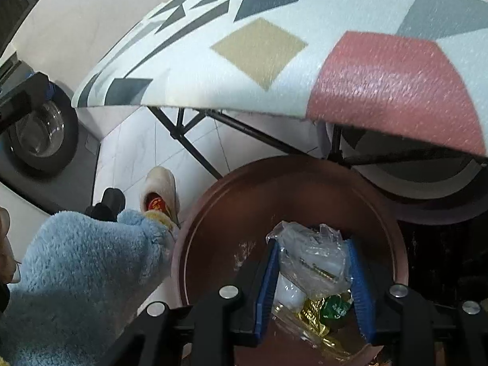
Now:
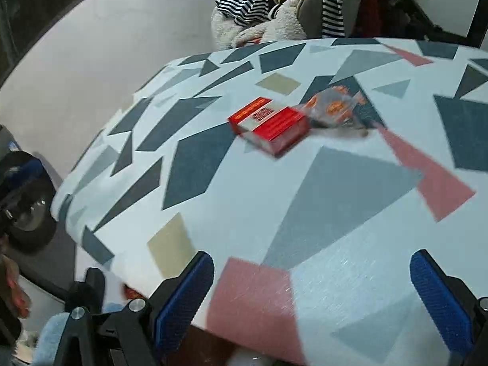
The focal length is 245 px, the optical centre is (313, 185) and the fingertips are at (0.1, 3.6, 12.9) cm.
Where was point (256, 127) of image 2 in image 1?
out of view
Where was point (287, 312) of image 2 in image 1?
[446, 78]
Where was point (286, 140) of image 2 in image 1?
out of view
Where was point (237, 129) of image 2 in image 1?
out of view
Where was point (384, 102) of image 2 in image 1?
out of view
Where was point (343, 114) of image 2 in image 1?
out of view
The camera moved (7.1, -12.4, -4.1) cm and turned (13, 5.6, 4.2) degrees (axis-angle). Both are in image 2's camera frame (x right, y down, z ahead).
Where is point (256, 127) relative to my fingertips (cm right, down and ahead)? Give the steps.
Match in image 1: out of view, so can't triangulate
Estimated depth ≈ 25.8 cm
Right of the camera ≈ -6.2 cm
Down from the camera ≈ -6.3 cm
From the fingertips = (right, down, depth) − fingertips = (-6.2, -6.3, 25.8) − (0.1, 3.6, 12.9) = (-6.3, -9.9, 12.9) cm
If I closed now, would that point be between the fingertips? no
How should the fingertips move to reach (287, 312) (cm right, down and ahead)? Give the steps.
Match in image 1: (446, 78)
Lens distortion: too large to triangulate
Estimated depth ≈ 15.6 cm
Right of the camera ≈ -1.8 cm
Down from the camera ≈ 9.0 cm
From the fingertips = (right, down, depth) − fingertips = (-1.8, 9.0, 15.6) − (0.1, 3.6, 12.9) = (-1.9, 5.4, 2.7) cm
If I closed now, would that point be between the fingertips? no
